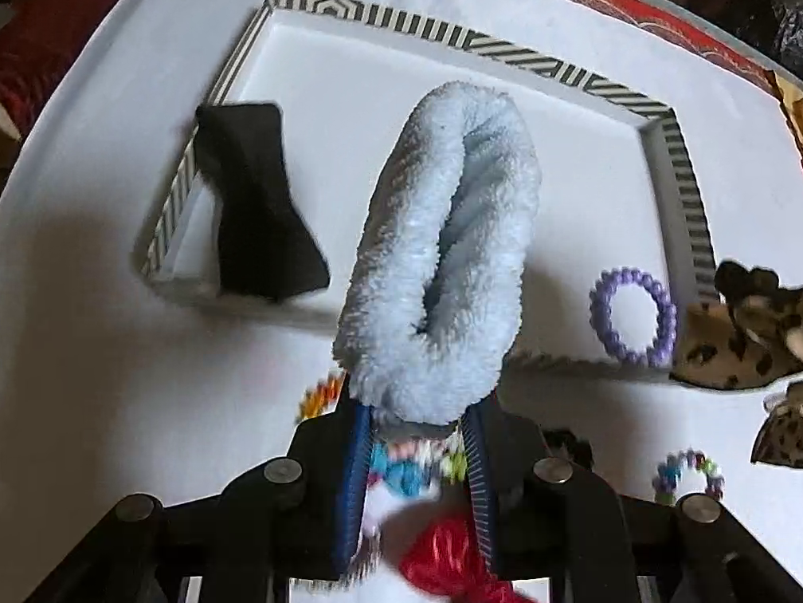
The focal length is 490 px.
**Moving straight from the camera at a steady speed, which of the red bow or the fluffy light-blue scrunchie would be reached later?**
The red bow.

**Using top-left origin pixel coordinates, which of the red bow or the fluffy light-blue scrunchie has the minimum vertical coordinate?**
The fluffy light-blue scrunchie.

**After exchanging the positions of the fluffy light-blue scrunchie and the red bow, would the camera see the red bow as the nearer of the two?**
Yes.

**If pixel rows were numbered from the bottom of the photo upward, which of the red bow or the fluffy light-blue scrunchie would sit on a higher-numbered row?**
The fluffy light-blue scrunchie.

